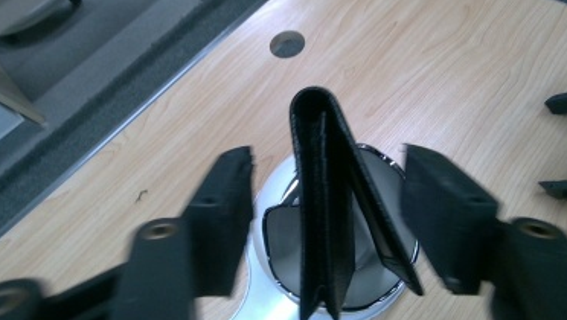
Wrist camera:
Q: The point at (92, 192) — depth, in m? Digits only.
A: 0.407
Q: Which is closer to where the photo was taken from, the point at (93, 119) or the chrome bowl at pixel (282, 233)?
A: chrome bowl at pixel (282, 233)
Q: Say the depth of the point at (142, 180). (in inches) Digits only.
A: 15.8
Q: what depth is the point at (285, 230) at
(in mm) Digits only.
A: 238
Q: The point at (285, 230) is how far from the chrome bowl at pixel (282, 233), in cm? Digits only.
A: 0.3
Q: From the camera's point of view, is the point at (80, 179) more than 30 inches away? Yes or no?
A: no
